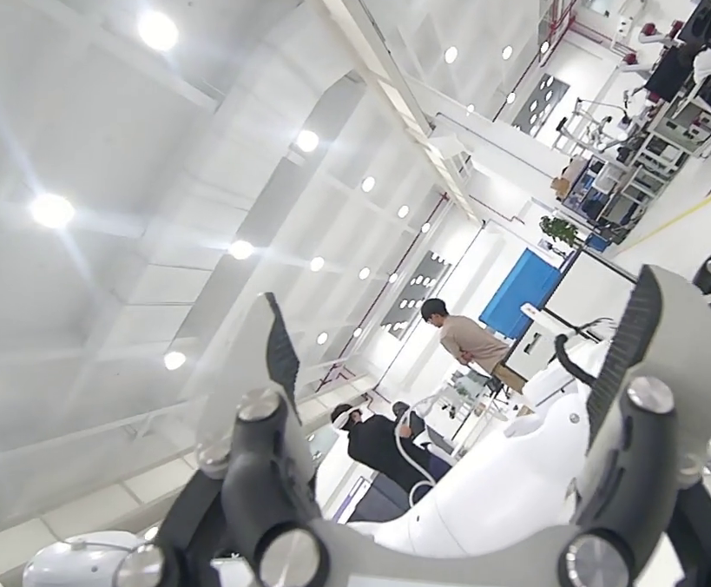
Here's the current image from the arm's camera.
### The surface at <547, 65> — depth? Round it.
6.0 m

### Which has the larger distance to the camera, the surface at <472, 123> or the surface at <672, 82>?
The surface at <472, 123>

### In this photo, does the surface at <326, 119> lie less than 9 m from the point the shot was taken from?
Yes

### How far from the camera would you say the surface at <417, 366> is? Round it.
6.6 m

